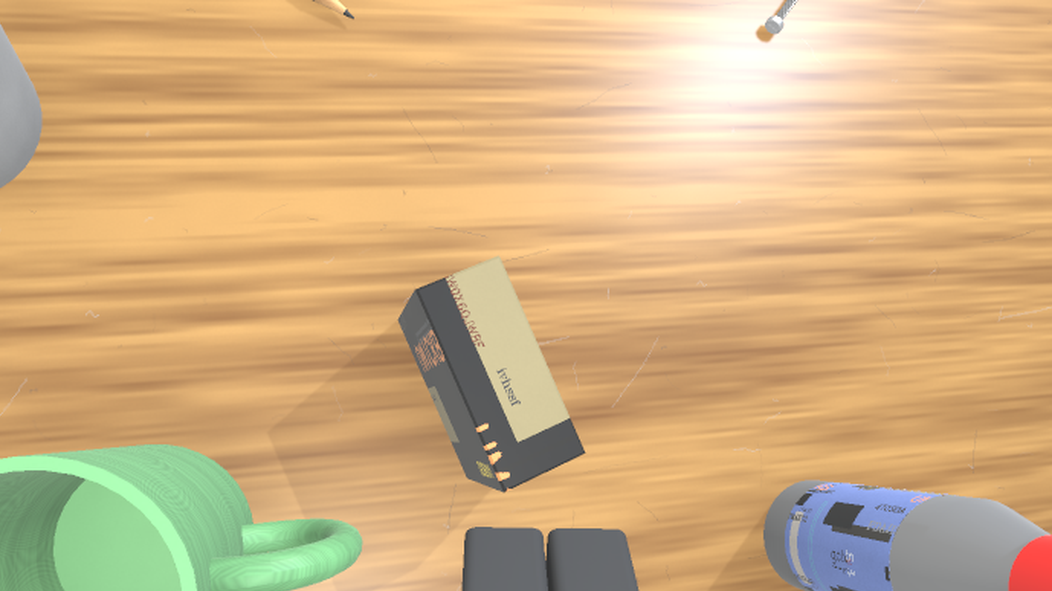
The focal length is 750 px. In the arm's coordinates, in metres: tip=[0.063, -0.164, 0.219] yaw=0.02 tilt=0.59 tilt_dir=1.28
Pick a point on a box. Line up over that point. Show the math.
Box: at (489, 377)
Going straight down, the gripper lands at: (433, 492)
Offset right in the picture ≈ 0.007 m
Offset up in the picture ≈ 0.040 m
Picture right, in the arm's axes = (cos(yaw), sin(yaw)) = (cos(0.02), sin(0.02)) = (1.000, 0.020)
Picture up, in the arm's axes = (-sin(yaw), cos(yaw)) = (-0.020, 1.000)
Move = offset right × picture right + offset up × picture up = 0.007 × (1.000, 0.020) + 0.040 × (-0.020, 1.000) = (0.006, 0.040) m
Target = tip + move = (0.063, -0.164) + (0.006, 0.040) = (0.069, -0.124) m
Length of the move = √(0.006² + 0.040²) = 0.040 m
Lined up already (within 0.02 m)? 0.040 ≥ 0.02, so no
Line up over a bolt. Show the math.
Bolt: at (777, 20)
Going straight down, the gripper lands at: (433, 492)
Offset right in the picture ≈ 0.143 m
Offset up in the picture ≈ 0.201 m
Picture right, in the arm's axes = (cos(yaw), sin(yaw)) = (cos(0.02), sin(0.02)) = (1.000, 0.020)
Picture up, in the arm's axes = (-sin(yaw), cos(yaw)) = (-0.020, 1.000)
Move = offset right × picture right + offset up × picture up = 0.143 × (1.000, 0.020) + 0.201 × (-0.020, 1.000) = (0.139, 0.204) m
Target = tip + move = (0.063, -0.164) + (0.139, 0.204) = (0.202, 0.040) m
Length of the move = √(0.139² + 0.204²) = 0.247 m
Lined up already (within 0.02 m)? 0.247 ≥ 0.02, so no
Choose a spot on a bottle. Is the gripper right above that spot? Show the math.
Bottle: at (951, 567)
Going straight down, the gripper lands at: (433, 492)
Offset right in the picture ≈ 0.141 m
Offset up in the picture ≈ -0.014 m
Picture right, in the arm's axes = (cos(yaw), sin(yaw)) = (cos(0.02), sin(0.02)) = (1.000, 0.020)
Picture up, in the arm's axes = (-sin(yaw), cos(yaw)) = (-0.020, 1.000)
Move = offset right × picture right + offset up × picture up = 0.141 × (1.000, 0.020) + (-0.014) × (-0.020, 1.000) = (0.141, -0.011) m
Target = tip + move = (0.063, -0.164) + (0.141, -0.011) = (0.204, -0.175) m
Length of the move = √(0.141² + (-0.011)²) = 0.141 m
Lined up (within 0.02 m)? 0.141 ≥ 0.02, so no
